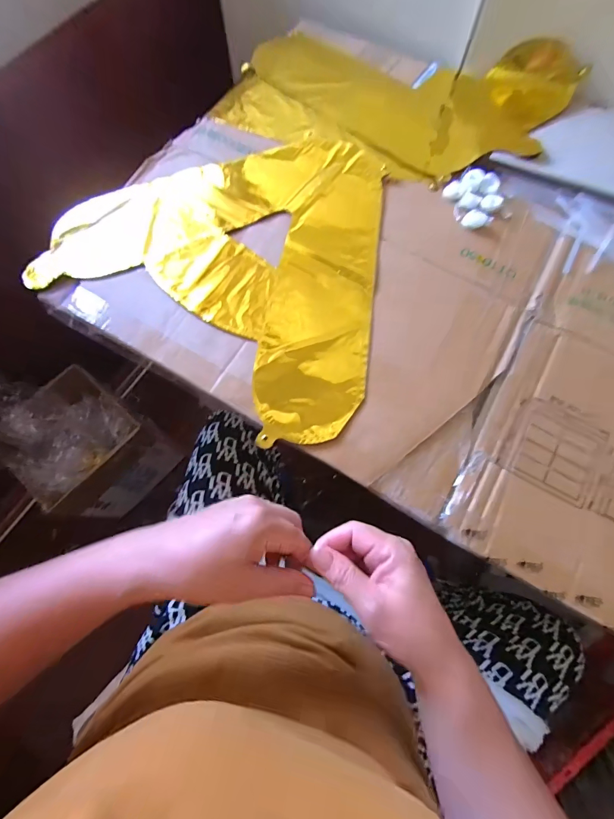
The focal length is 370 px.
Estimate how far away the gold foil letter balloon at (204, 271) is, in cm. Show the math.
Opposite edges: (22, 280), (375, 280)
Physical size ≈ 39.3 cm
Apparent size = 375 - 22 = 353 px
Distance = focal length · physical size / apparent size = 370 · 39.3 / 353 = 41.2 cm
